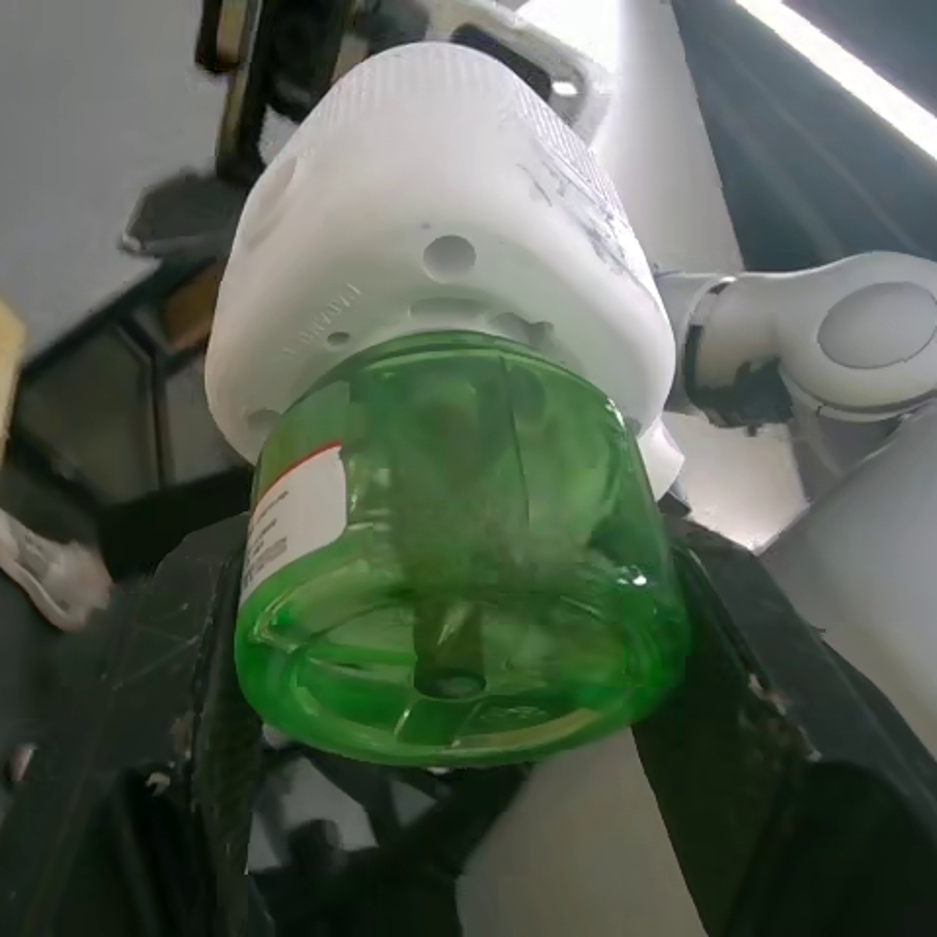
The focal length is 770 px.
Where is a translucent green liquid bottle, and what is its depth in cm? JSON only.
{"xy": [461, 600], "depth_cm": 6.2}
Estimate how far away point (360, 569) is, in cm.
6.2
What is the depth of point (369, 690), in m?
0.07
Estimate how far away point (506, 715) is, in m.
0.07
